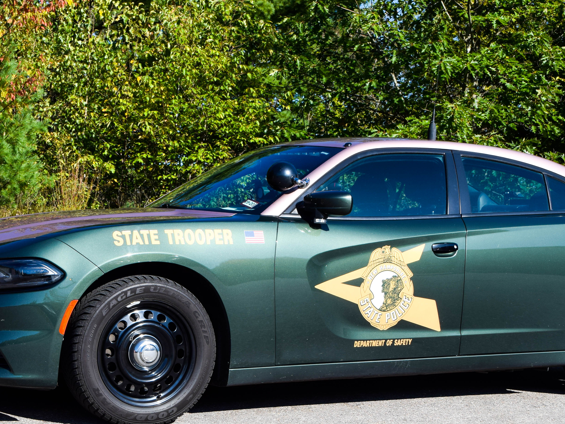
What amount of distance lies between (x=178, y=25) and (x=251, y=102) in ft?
9.15

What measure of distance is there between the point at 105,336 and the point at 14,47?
9.78 m

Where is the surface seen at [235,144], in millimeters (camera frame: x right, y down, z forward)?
(-795, -1136, 14955)

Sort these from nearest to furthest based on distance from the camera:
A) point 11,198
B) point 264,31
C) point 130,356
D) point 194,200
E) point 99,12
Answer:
1. point 130,356
2. point 194,200
3. point 11,198
4. point 264,31
5. point 99,12

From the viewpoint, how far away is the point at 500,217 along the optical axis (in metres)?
5.50

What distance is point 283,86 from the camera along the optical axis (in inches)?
555

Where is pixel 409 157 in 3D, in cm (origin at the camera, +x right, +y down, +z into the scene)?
(78, -33, 545)

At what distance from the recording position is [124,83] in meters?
16.2

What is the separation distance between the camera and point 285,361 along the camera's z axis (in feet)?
15.8

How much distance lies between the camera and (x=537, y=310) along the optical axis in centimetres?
546

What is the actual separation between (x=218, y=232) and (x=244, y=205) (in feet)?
1.43

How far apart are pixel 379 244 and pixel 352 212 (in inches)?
10.7

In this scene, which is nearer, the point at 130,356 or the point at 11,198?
the point at 130,356

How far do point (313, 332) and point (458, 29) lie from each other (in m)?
9.99

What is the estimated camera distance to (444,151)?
554cm

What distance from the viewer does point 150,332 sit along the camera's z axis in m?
4.55

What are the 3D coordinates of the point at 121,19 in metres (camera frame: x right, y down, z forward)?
(-4.02, -4.80, 22.21)

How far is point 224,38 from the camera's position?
17909 millimetres

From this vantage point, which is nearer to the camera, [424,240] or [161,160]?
[424,240]

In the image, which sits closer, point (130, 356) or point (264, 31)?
point (130, 356)

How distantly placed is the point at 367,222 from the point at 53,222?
1.75 metres

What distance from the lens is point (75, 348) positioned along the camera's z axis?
14.3 ft

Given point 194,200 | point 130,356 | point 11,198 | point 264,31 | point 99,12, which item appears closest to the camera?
point 130,356
